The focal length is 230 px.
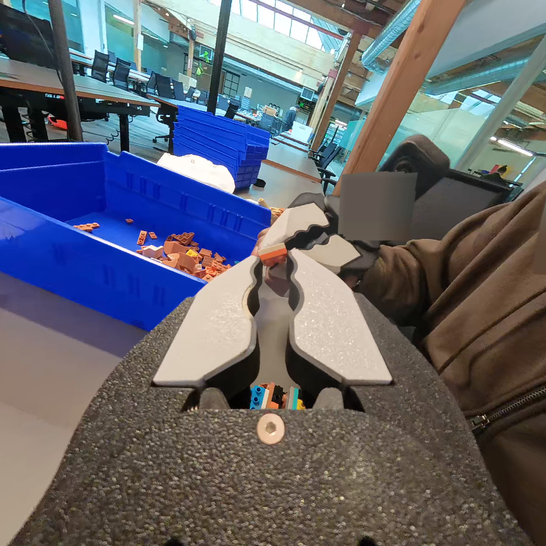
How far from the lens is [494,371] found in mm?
236

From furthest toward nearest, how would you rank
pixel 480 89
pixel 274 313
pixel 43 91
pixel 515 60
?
pixel 480 89
pixel 515 60
pixel 43 91
pixel 274 313

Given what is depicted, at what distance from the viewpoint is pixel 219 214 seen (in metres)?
0.362

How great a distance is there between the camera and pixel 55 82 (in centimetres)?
161.0

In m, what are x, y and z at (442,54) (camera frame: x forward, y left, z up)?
(3.564, -2.644, 3.405)

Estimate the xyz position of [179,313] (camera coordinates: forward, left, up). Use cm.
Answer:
(8.6, 3.5, -1.5)

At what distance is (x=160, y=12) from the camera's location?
484.8 centimetres

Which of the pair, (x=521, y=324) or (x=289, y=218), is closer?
(x=289, y=218)

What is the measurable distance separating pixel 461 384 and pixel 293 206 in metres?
0.281

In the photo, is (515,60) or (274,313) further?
(515,60)

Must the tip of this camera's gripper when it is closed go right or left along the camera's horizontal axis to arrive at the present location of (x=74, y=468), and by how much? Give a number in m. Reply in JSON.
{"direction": "left", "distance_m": 0.040}

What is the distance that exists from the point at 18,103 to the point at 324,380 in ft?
7.541

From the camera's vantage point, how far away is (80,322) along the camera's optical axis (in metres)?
0.223

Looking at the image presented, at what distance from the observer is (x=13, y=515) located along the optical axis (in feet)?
0.410

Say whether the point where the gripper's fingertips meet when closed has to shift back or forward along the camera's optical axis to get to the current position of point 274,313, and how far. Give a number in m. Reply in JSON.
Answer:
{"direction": "forward", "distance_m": 0.176}

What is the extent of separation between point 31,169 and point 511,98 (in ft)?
11.434

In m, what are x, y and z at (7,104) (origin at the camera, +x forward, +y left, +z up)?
(1.362, 1.576, 1.000)

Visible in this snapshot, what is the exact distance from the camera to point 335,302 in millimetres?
90

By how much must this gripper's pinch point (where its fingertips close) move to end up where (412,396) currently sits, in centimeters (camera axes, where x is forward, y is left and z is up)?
(-8.5, -3.7, -4.2)

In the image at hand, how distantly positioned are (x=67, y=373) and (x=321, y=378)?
22.2 centimetres

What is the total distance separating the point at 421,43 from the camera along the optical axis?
1.225m

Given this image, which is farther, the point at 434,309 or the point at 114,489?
the point at 434,309

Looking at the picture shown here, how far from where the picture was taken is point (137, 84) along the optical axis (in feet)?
14.718

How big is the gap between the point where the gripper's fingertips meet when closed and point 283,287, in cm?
11.6

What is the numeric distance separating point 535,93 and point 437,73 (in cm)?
132.5

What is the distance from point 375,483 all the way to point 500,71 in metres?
4.884

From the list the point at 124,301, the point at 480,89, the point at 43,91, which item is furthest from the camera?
the point at 480,89
